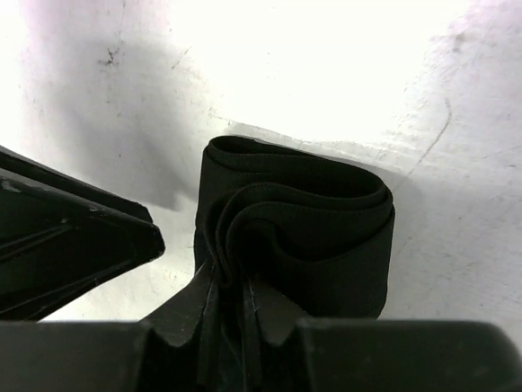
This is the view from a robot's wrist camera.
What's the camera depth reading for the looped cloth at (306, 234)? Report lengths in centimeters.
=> 11.5 cm
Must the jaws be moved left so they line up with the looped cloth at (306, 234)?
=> no
